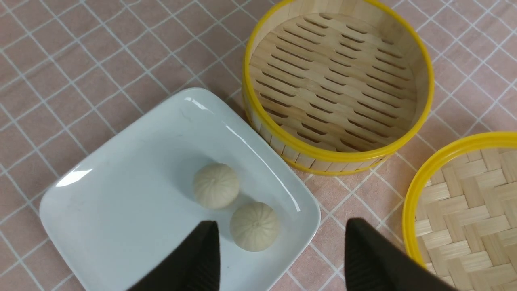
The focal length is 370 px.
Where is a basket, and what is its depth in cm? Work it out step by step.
Position in the image: (338, 83)
Opposite edges: (242, 87), (433, 87)
Apparent span = 433 - 242 = 191 px
Actual span: about 22.1 cm
Distance = focal length * actual span / apparent span = 370 * 22.1 / 191 = 42.8 cm
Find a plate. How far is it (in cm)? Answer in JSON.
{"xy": [121, 212], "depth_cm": 41.7}
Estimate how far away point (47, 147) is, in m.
0.439
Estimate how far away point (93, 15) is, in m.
0.509
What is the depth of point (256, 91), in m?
0.448
